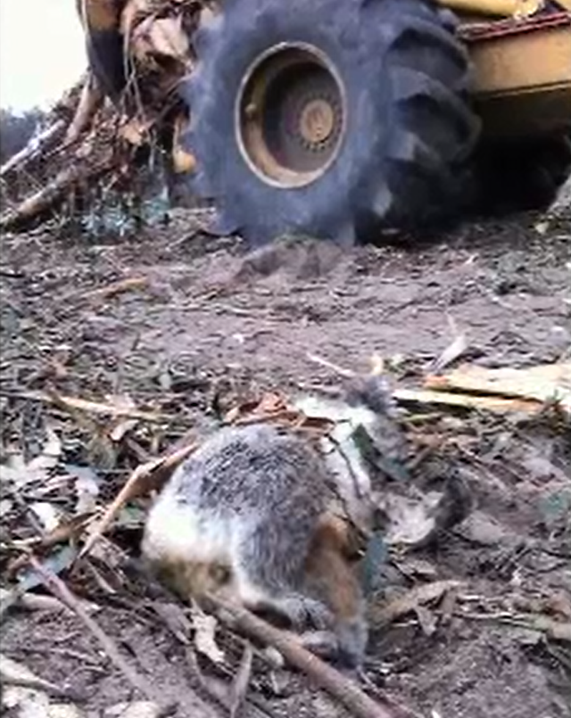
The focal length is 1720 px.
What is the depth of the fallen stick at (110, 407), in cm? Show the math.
Edge pixels: (47, 393), (172, 419)
Actual span ≈ 13.6 cm
Apparent span = √((172 - 47)² + (419 - 393)²) = 128 px
Depth = focal length · actual span / apparent span = 1720 · 13.6 / 128 = 182.8 cm
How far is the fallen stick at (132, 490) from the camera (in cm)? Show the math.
Edge pixels: (79, 557), (195, 441)
Actual span ≈ 15.3 cm
Apparent span = √((195 - 79)² + (557 - 441)²) = 164 px
Depth = focal length · actual span / apparent span = 1720 · 15.3 / 164 = 160.5 cm
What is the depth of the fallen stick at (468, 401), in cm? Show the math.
Edge pixels: (393, 394), (541, 408)
Actual span ≈ 19.5 cm
Apparent span = √((541 - 393)² + (408 - 394)²) = 149 px
Depth = focal length · actual span / apparent span = 1720 · 19.5 / 149 = 225.1 cm
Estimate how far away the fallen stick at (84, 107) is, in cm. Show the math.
Edge pixels: (91, 71), (66, 144)
Actual span ≈ 20.5 cm
Apparent span = √((91 - 66)² + (144 - 71)²) = 77 px
Depth = focal length · actual span / apparent span = 1720 · 20.5 / 77 = 457.9 cm
